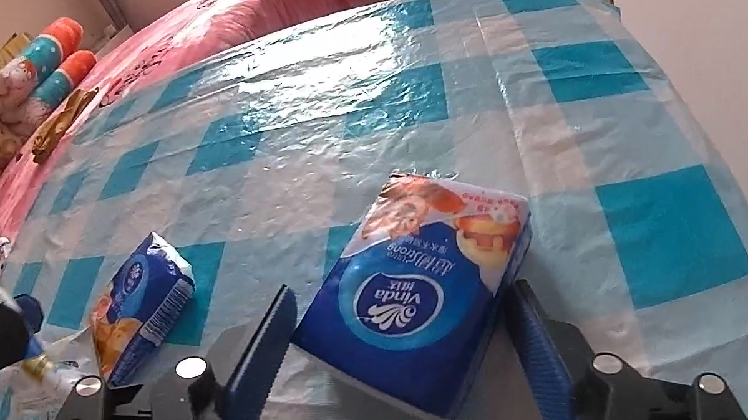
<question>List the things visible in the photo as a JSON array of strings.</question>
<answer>["blue Vinda pack between the gripper fingers", "second blue pack on the left", "teal and white checked table cover", "pink fabric", "orange, white and teal rolled items", "gripper fingers"]</answer>
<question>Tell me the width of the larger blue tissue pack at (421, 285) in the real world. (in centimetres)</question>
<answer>Approximately 5.2 cm.</answer>
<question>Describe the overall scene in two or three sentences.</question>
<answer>A gripper with two dark, blue-padded fingers is positioned around a blue Vinda pack on a surface covered with a shiny teal and white checked cloth. Another blue pack lies to the left, and pink fabric and some orange, white and teal rolled items are visible in the background.</answer>
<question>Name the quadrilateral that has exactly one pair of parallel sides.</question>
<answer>A trapezoid (trapezium).</answer>
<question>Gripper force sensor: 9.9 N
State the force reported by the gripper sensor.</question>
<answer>The gripper force sensor reads 9.9 N.</answer>
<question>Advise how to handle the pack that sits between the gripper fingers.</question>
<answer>Grip it gently by its two sides so the soft wrapper isn't crushed or torn.</answer>
